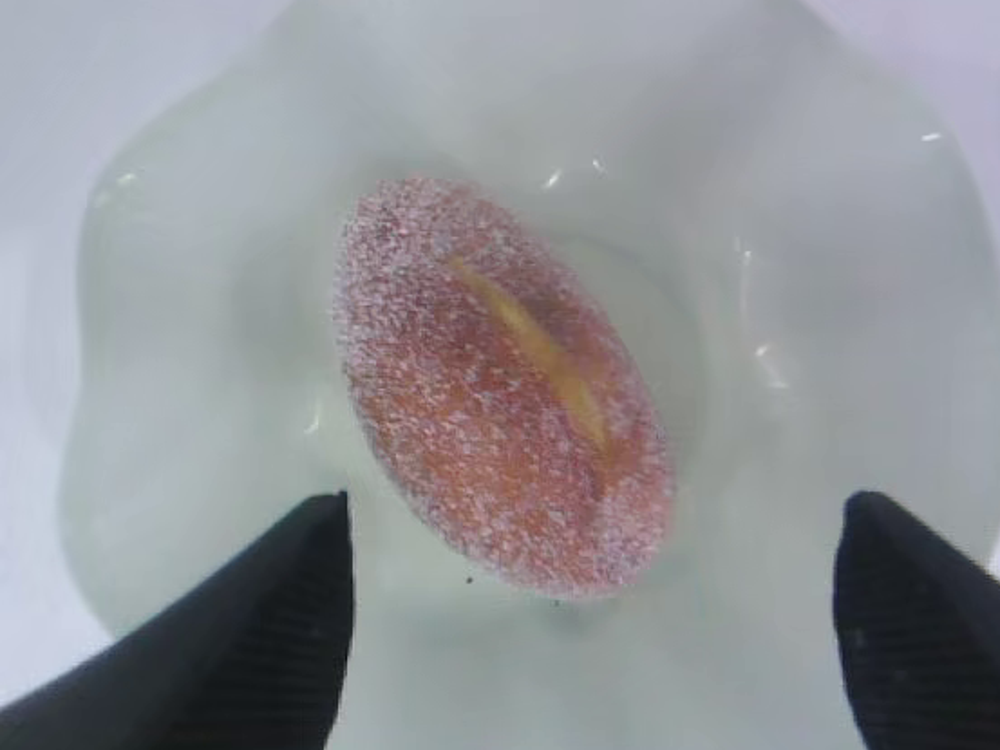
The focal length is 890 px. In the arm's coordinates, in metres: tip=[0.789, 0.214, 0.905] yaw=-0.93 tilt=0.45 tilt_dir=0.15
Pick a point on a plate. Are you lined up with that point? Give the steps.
Plate: pixel (762, 203)
Spot straight below the gripper: (527, 488)
Offset right in the image: about 0.069 m
Offset up in the image: about 0.067 m
Image right, in the arm's axes = (cos(yaw), sin(yaw)) = (cos(-0.93), sin(-0.93)) = (0.598, -0.802)
Image up, in the arm's axes = (-sin(yaw), cos(yaw)) = (0.802, 0.598)
Move = offset right * image right + offset up * image up = 0.069 * (0.598, -0.802) + 0.067 * (0.802, 0.598) = (0.095, -0.015) m
New position = tip + move = (0.789, 0.214) + (0.095, -0.015) = (0.884, 0.199) m
Length of the move = sqrt(0.095^2 + (-0.015)^2) = 0.096 m
Lined up (within 0.02 m)? 0.096 >= 0.02, so no
